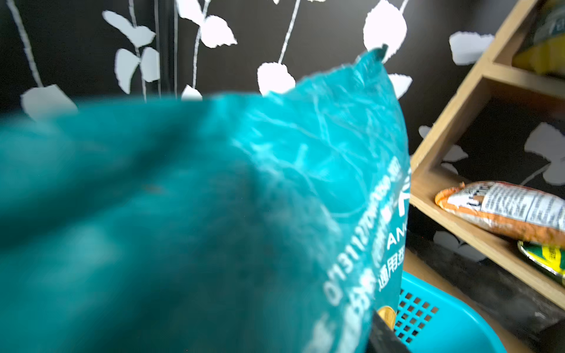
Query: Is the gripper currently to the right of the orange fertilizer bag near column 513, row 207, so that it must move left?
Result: No
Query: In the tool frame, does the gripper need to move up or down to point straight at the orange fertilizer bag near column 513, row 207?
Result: down
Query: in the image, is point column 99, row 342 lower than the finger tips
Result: Yes
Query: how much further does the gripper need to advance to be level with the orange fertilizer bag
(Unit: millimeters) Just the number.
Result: 119
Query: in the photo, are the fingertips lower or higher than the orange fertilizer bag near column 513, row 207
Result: Lower
